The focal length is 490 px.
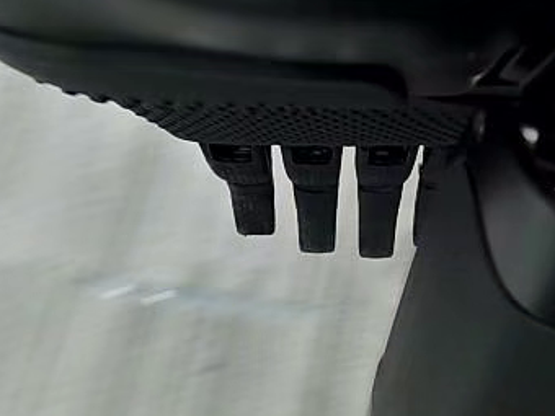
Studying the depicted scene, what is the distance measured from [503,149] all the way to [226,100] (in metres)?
0.037

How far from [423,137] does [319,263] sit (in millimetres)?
515

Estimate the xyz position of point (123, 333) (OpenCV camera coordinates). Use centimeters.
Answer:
(-17.8, 14.8, 61.4)

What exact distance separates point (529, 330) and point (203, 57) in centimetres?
5.0

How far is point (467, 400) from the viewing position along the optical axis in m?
0.065

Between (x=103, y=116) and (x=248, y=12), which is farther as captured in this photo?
(x=103, y=116)

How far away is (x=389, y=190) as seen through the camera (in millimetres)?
129

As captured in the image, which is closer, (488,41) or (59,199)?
(488,41)

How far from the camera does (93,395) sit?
602 millimetres

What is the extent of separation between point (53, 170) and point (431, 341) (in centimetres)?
70.7

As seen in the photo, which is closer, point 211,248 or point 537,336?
point 537,336

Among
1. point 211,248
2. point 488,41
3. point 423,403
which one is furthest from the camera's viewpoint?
point 211,248

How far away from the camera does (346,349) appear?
54.8cm

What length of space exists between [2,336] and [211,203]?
0.945ft

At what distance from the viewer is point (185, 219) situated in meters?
0.644

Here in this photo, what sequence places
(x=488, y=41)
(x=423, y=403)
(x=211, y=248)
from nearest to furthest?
(x=488, y=41) < (x=423, y=403) < (x=211, y=248)

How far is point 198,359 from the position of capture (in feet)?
1.928

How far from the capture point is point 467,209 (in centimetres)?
6.2

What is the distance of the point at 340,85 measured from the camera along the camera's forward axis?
0.197 feet

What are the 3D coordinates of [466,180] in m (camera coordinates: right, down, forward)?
(0.025, -0.004, 0.063)

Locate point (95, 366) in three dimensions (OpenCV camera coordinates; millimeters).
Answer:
(-207, 184, 611)

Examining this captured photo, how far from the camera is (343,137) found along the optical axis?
0.082 m

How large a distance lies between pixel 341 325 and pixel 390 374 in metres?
0.487
